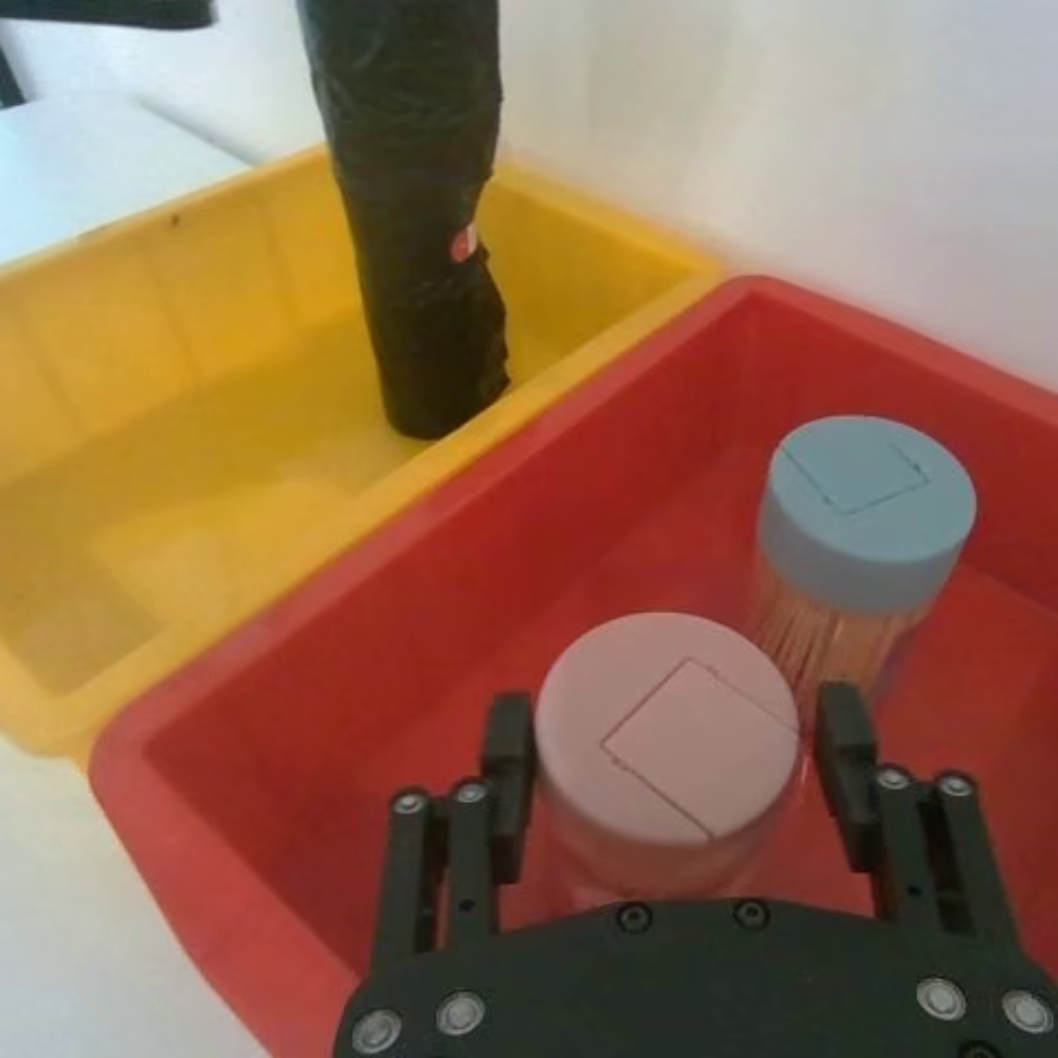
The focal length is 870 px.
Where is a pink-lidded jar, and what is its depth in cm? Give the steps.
Pixel: (666, 735)
Opposite edges: (541, 769), (797, 745)
Size in pixels = √((797 - 541)² + (769 - 745)²) = 257 px
True size ≈ 4.9 cm
Depth = focal length × true size / size in pixels = 870 × 4.9 / 257 = 16.6 cm
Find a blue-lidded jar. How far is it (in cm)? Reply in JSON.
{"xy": [869, 510], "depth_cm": 20.3}
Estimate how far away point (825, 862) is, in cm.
23.0
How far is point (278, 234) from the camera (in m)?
0.34
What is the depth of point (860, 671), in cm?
22.7
